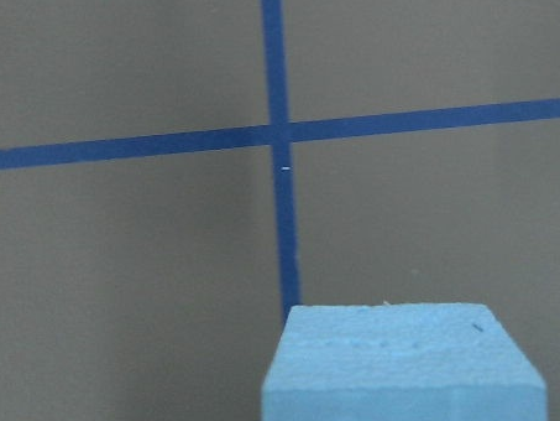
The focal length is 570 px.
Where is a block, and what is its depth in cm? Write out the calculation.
Pixel: (392, 367)
Edges: (270, 367), (533, 367)
Size in the image = 533 - 270 = 263 px
Real size ≈ 4.9 cm
Distance = focal length * real size / size in the image = 570 * 4.9 / 263 = 10.6 cm
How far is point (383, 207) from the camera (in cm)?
29.4
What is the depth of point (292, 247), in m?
0.29
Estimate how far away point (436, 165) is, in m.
0.29
